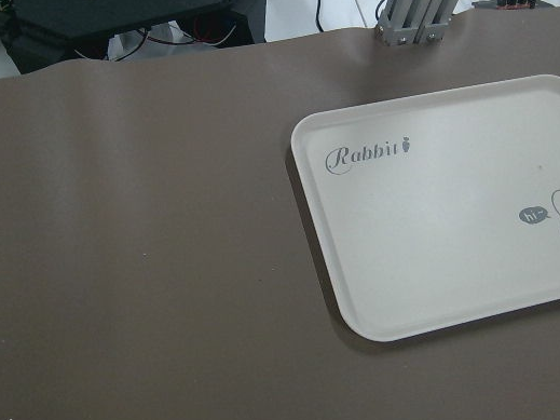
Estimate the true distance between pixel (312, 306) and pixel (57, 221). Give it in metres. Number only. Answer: 0.230
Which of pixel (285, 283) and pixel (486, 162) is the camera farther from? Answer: pixel (486, 162)
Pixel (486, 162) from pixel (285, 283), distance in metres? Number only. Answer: 0.229
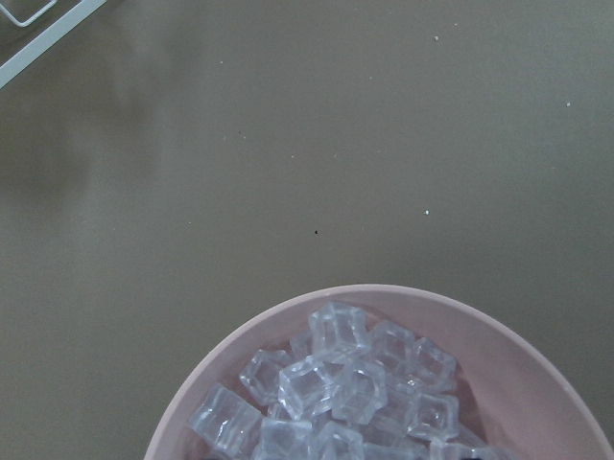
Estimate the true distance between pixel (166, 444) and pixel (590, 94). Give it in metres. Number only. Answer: 0.384
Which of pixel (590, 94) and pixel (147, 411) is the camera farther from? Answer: pixel (590, 94)
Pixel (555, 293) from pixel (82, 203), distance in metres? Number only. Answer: 0.341
